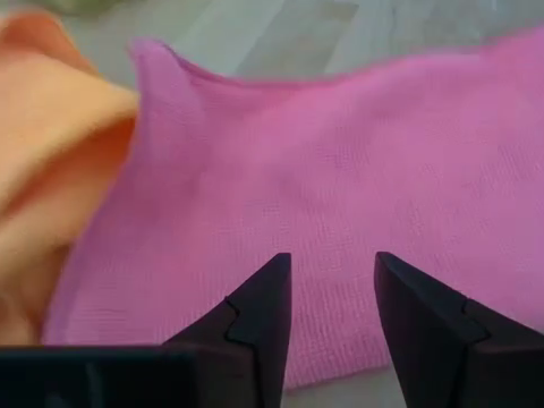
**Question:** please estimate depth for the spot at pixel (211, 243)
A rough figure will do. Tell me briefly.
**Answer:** The camera sees the spot at pixel (211, 243) at a depth of 6 inches.

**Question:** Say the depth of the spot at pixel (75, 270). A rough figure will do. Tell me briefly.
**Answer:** Seen from the camera, the spot at pixel (75, 270) lies at a depth of 6 inches.

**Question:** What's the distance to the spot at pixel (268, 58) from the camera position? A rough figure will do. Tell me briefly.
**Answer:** The distance between the lens and the spot at pixel (268, 58) is 8 inches.

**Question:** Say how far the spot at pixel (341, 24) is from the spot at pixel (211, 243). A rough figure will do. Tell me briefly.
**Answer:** Between the spot at pixel (341, 24) and the spot at pixel (211, 243), the distance is 6 inches.

